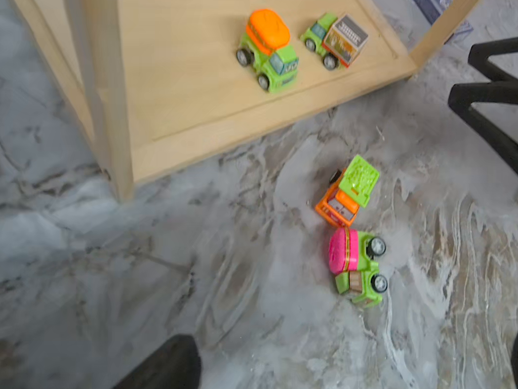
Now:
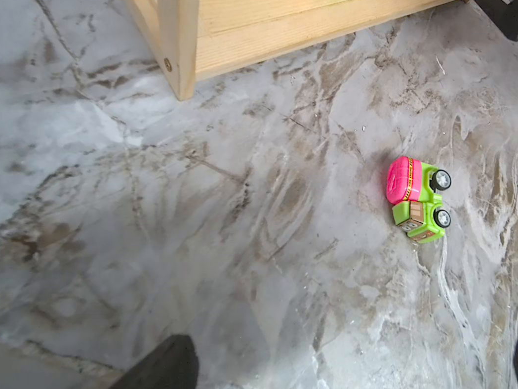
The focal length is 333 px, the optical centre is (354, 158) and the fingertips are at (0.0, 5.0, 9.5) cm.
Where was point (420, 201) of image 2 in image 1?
[358, 270]
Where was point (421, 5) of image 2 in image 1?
[360, 92]
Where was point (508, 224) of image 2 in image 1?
[450, 277]
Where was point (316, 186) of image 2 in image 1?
[261, 265]
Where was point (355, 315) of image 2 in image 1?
out of view
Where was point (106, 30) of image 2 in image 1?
[52, 140]
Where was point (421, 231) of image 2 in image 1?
[362, 298]
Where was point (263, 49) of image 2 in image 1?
[203, 150]
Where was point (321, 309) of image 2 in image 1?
out of view
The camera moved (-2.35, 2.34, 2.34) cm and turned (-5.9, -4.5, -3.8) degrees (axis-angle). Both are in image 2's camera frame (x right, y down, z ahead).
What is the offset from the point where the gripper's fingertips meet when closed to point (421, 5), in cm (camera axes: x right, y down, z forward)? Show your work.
In image 1: (360, 92)
Lens distortion: small, but non-square pixels can throw off triangulation
Estimated depth ≈ 28.0 cm
Right of the camera ≈ 5.7 cm
Down from the camera ≈ -12.1 cm
Offset = (right, down, depth) − fingertips = (5.7, -12.1, 28.0) − (0.0, 5.0, 9.5) = (5.7, -17.1, 18.5) cm
Between the fingers? no
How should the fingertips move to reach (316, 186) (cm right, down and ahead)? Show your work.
In image 1: (261, 265)
Lens distortion: small, but non-square pixels can throw off triangulation
Estimated depth ≈ 20.9 cm
Right of the camera ≈ -2.4 cm
Down from the camera ≈ 1.6 cm
Offset = (right, down, depth) − fingertips = (-2.4, 1.6, 20.9) − (0.0, 5.0, 9.5) = (-2.4, -3.4, 11.4) cm
Between the fingers? no
